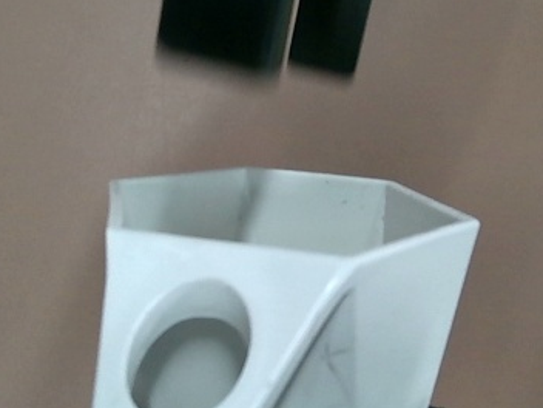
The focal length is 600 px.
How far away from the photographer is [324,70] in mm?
259

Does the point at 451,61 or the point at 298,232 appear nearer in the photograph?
the point at 298,232

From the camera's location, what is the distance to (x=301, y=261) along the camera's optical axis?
0.393 ft

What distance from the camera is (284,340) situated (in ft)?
0.377

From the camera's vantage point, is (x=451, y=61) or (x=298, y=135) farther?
(x=451, y=61)

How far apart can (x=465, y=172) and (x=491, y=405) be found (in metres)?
0.219

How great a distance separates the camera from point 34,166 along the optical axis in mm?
498

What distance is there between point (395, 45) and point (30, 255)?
382 millimetres

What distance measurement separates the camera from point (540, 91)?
60.4 cm

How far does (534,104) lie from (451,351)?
269mm

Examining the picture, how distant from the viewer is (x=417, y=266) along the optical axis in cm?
12.9

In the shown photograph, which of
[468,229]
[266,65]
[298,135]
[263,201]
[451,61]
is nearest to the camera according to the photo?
[468,229]

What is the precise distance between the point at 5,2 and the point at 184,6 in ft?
1.386

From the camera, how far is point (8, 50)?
0.514 m

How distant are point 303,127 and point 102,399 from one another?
0.452 metres

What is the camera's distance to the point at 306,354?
0.385 ft

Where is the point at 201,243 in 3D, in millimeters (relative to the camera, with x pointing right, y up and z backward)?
(-14, -8, -121)

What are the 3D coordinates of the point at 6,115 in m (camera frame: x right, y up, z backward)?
(-0.215, 0.072, -0.502)

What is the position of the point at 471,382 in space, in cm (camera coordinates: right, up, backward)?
(18.2, -16.2, -52.7)

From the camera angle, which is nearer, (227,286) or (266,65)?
(227,286)

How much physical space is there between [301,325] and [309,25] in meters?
0.163

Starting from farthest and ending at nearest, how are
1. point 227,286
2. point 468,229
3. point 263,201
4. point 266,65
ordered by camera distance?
point 263,201 > point 266,65 > point 468,229 > point 227,286

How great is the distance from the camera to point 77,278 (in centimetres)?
48.6
